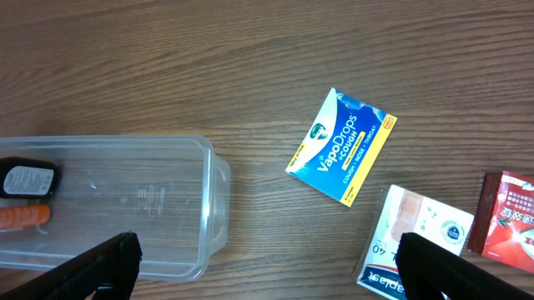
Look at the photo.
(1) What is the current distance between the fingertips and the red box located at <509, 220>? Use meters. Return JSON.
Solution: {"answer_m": 0.291}
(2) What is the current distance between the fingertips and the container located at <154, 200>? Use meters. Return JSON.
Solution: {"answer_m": 0.303}
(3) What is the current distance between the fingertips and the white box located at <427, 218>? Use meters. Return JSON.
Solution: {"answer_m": 0.235}
